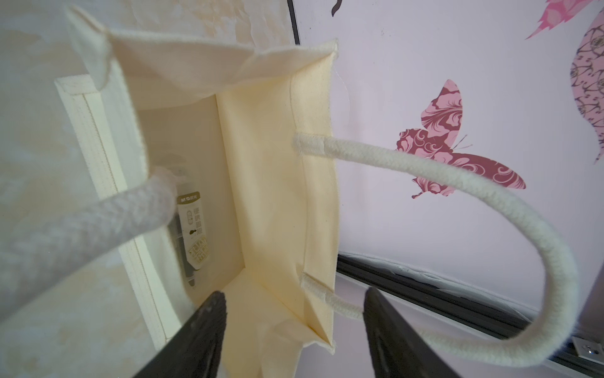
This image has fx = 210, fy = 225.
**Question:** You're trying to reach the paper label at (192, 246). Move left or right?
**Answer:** left

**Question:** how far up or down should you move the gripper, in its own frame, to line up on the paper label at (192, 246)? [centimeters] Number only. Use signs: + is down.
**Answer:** 6.4

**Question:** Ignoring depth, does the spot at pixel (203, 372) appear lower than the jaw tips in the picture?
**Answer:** yes

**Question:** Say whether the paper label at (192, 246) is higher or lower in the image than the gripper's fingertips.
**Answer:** higher

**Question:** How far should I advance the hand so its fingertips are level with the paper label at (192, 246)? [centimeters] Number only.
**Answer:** 10.4

